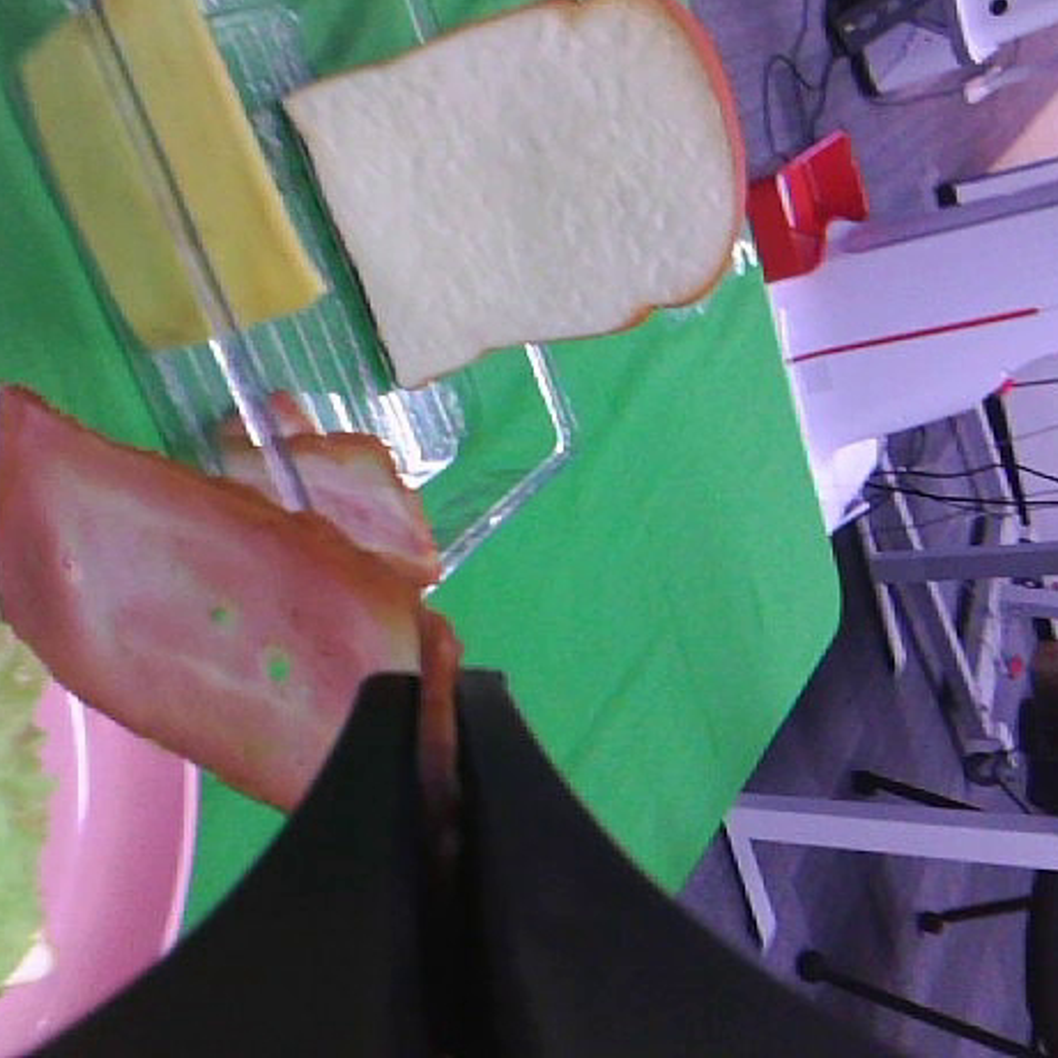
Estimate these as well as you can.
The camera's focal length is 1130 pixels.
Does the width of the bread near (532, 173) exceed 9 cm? yes
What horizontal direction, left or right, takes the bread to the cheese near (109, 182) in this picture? left
